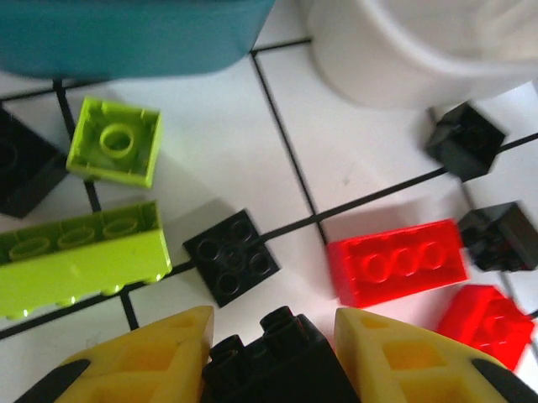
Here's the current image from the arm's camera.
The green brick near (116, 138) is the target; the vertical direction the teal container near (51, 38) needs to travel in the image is down.
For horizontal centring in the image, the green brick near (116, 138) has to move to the right.
